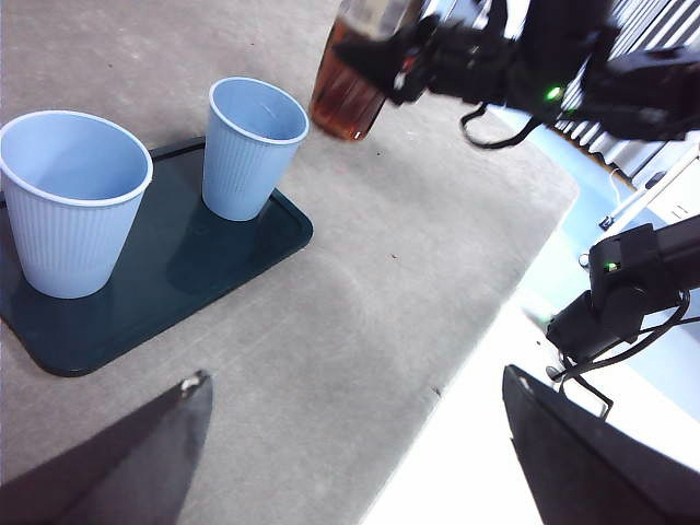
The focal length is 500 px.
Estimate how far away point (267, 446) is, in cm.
35.0
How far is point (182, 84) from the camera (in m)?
0.577
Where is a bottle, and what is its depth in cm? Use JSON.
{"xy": [346, 104], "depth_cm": 56.3}
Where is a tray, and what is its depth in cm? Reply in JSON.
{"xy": [186, 256], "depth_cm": 42.0}
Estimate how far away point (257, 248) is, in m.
0.460
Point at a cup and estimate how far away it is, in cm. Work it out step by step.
Pixel: (258, 125)
Opposite edges: (251, 218), (261, 81)
Span in the image = √((261 - 251)² + (218 - 81)²) = 137 px
Real span ≈ 12.4 cm
Depth = focal length × real span / span in the image = 500 × 12.4 / 137 = 45.3 cm
